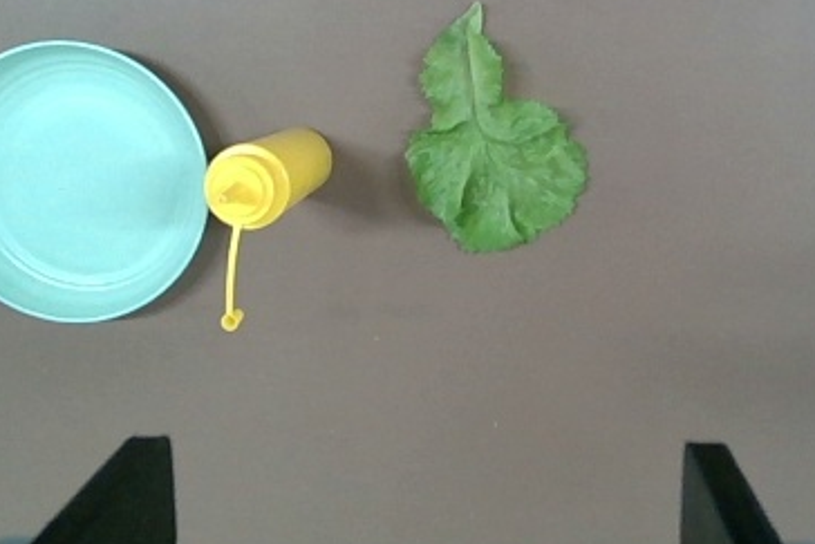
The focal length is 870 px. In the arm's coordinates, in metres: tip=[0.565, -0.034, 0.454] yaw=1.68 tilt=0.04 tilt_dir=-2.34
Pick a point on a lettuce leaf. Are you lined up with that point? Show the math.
Lettuce leaf: pixel (495, 164)
Going straight down, the gripper lands at: (488, 178)
Error right in the picture ≈ 0.005 m
Error up in the picture ≈ 0.010 m
Picture right, in the arm's axes = (cos(yaw), sin(yaw)) = (cos(1.68), sin(1.68)) = (-0.109, 0.994)
Picture up, in the arm's axes = (-sin(yaw), cos(yaw)) = (-0.994, -0.109)
Move = error right · picture right + error up · picture up = 0.005 · (-0.109, 0.994) + 0.010 · (-0.994, -0.109) = (-0.010, 0.004) m
Goal = tip + move = (0.565, -0.034) + (-0.010, 0.004) = (0.555, -0.030) m
Length of the move = √((-0.010)² + 0.004²) = 0.011 m
Lined up (within 0.02 m)? 0.011 < 0.02, so yes
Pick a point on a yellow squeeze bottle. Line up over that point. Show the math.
Yellow squeeze bottle: pixel (256, 177)
Going straight down, the gripper lands at: (488, 178)
Error right in the picture ≈ -0.122 m
Error up in the picture ≈ 0.018 m
Picture right, in the arm's axes = (cos(yaw), sin(yaw)) = (cos(1.68), sin(1.68)) = (-0.109, 0.994)
Picture up, in the arm's axes = (-sin(yaw), cos(yaw)) = (-0.994, -0.109)
Move = error right · picture right + error up · picture up = -0.122 · (-0.109, 0.994) + 0.018 · (-0.994, -0.109) = (-0.005, -0.123) m
Goal = tip + move = (0.565, -0.034) + (-0.005, -0.123) = (0.560, -0.157) m
Length of the move = √((-0.005)² + (-0.123)²) = 0.123 m
Lined up to begin with (within 0.02 m)? 0.123 ≥ 0.02, so no
